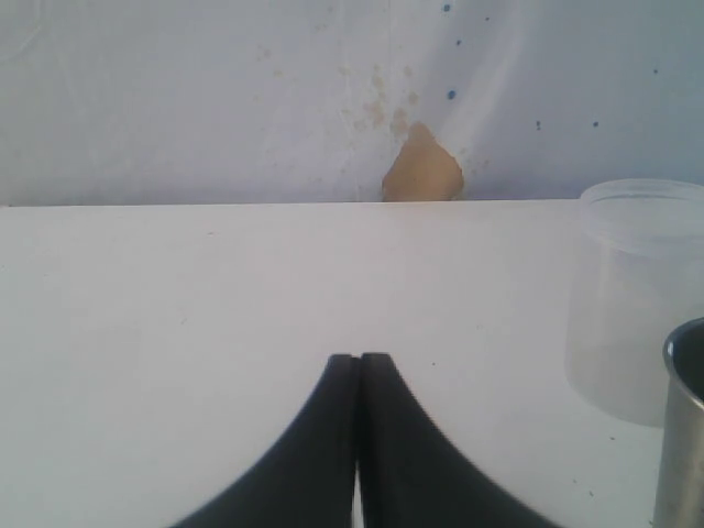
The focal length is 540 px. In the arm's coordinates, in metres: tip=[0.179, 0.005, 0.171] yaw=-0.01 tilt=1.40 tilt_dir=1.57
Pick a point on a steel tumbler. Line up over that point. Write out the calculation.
Steel tumbler: pixel (684, 429)
Where the gripper would land: below the picture
Error right in the picture ≈ 0.130 m
Error up in the picture ≈ 0.066 m
Picture right, in the arm's axes = (cos(yaw), sin(yaw)) = (cos(-0.01), sin(-0.01)) = (1.000, -0.010)
Picture up, in the arm's axes = (-sin(yaw), cos(yaw)) = (0.010, 1.000)
Move = error right * picture right + error up * picture up = 0.130 * (1.000, -0.010) + 0.066 * (0.010, 1.000) = (0.131, 0.065) m
Target = tip + move = (0.179, 0.005) + (0.131, 0.065) = (0.310, 0.070) m
Length of the move = sqrt(0.131^2 + 0.065^2) = 0.146 m
Already lined up (within 0.02 m)? 0.146 >= 0.02, so no
